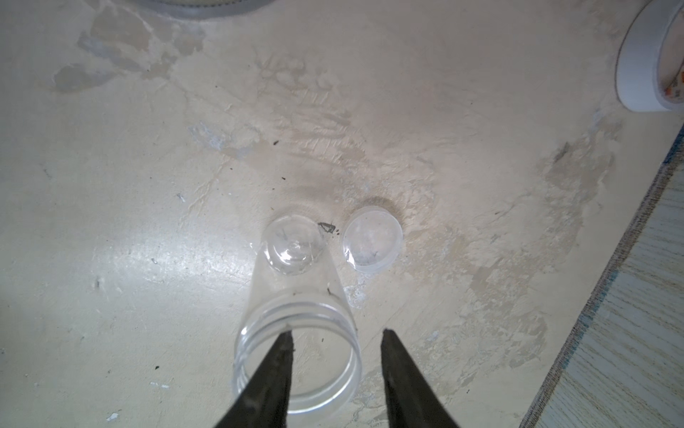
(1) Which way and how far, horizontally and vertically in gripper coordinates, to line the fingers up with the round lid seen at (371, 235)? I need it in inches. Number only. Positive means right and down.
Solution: [1.1, 1.0]
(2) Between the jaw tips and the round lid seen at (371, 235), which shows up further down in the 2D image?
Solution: the jaw tips
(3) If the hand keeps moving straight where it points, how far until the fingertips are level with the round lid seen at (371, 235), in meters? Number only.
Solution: 0.119
